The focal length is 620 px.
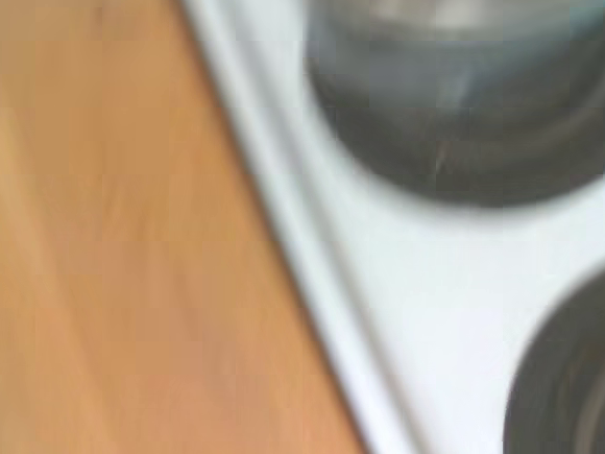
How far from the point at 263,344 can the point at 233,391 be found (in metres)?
0.03

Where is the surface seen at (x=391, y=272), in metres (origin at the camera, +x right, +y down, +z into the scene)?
(0.041, 0.021, 0.287)

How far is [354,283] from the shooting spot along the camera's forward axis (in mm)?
292

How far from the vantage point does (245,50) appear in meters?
0.32

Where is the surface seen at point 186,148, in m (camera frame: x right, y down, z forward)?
(-0.060, -0.041, 0.326)

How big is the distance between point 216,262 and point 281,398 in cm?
7.3

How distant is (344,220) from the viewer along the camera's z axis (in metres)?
0.30

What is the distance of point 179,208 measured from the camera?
0.32 meters

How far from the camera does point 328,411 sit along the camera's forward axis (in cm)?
29.2

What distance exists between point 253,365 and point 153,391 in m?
0.05

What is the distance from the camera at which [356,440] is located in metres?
0.29

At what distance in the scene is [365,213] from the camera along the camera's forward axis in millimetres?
294

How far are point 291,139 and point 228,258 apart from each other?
6.7cm

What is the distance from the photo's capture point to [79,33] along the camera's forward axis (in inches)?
13.70

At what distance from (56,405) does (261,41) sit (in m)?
0.21

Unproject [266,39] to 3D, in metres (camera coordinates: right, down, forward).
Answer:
(-0.018, -0.095, 0.318)

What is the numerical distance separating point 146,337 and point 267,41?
6.32 inches

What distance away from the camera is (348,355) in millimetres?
288
